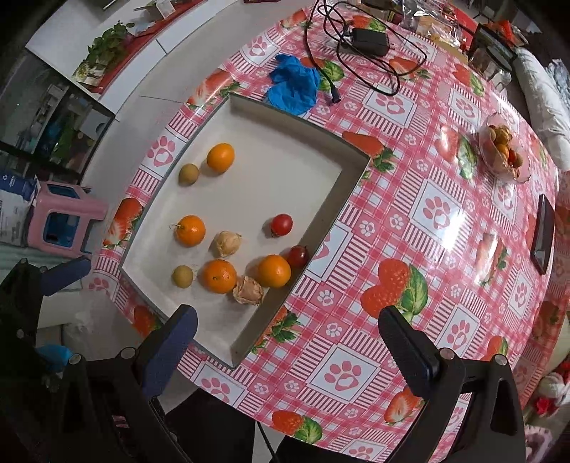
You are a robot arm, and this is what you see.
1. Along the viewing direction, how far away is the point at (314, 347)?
237 mm.
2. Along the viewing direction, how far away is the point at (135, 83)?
876 mm.
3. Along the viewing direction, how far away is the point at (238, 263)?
252 mm.
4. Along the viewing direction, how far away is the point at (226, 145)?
241 mm.
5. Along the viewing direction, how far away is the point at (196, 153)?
265 mm.
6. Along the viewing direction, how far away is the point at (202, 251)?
257 mm.
